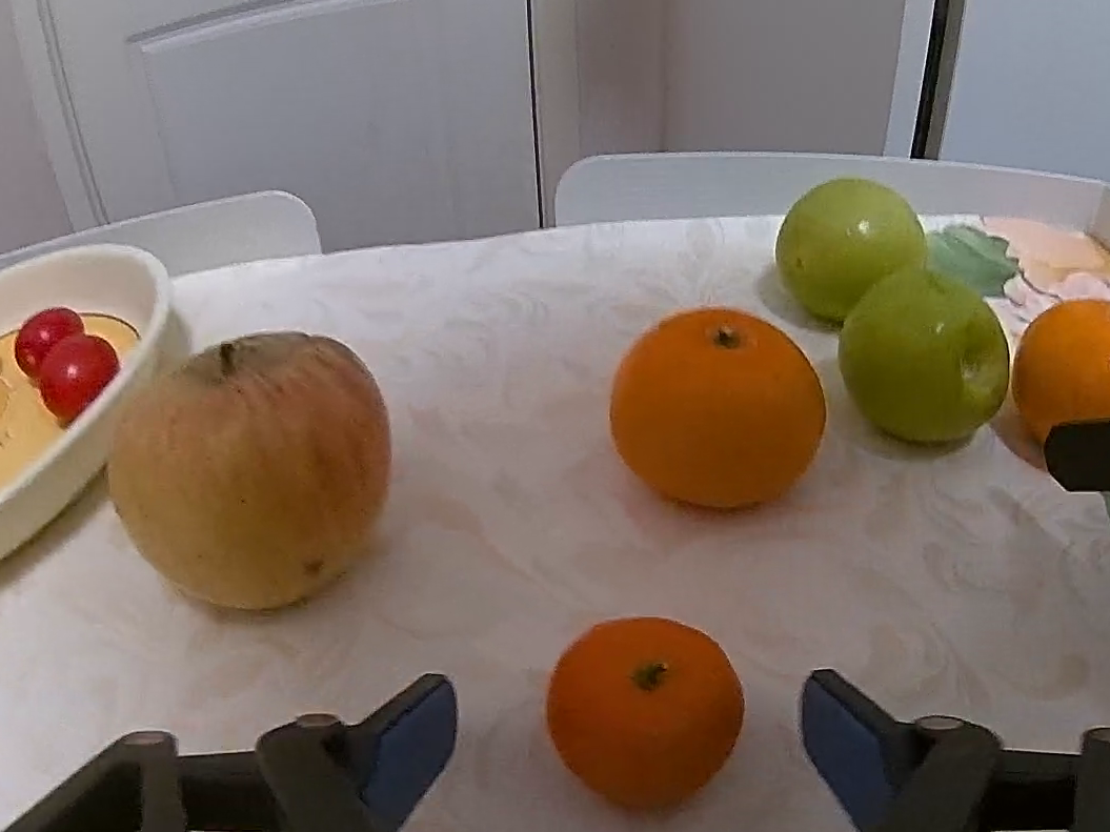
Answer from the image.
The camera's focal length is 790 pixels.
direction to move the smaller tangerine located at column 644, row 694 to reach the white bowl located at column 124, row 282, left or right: left
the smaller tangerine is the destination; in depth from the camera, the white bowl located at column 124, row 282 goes closer
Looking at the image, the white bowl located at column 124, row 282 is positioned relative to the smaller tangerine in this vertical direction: up.
